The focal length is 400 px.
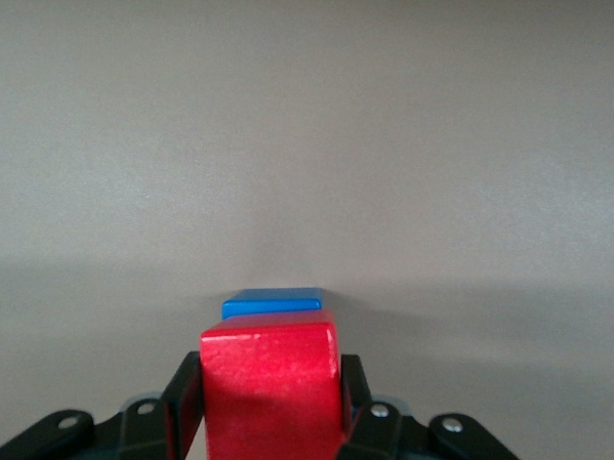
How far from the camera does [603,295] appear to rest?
23.3 centimetres

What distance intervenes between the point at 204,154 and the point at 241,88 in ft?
0.152

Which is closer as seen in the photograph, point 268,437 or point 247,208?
point 268,437

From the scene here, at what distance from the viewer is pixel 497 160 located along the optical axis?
0.776 ft

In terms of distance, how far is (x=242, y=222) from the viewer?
0.242 meters

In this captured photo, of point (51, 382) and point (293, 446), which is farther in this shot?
point (51, 382)

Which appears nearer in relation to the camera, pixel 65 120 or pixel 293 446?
pixel 293 446

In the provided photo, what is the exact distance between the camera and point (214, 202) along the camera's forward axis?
243mm

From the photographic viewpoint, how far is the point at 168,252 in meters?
0.243

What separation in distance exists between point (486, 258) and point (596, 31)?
150 mm

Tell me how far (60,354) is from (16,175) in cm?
11.7

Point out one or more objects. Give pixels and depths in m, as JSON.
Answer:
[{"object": "red block", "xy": [269, 393], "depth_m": 0.145}, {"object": "blue cube", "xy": [271, 302], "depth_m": 0.197}]

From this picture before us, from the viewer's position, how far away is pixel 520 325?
9.22 inches

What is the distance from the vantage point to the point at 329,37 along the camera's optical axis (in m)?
0.242

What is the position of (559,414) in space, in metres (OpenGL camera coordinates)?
(0.148, -0.109, -0.232)

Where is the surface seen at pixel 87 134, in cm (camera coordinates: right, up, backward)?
(-13.8, 6.0, -24.7)

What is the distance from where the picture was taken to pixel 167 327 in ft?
0.795

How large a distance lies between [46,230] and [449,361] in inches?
10.29
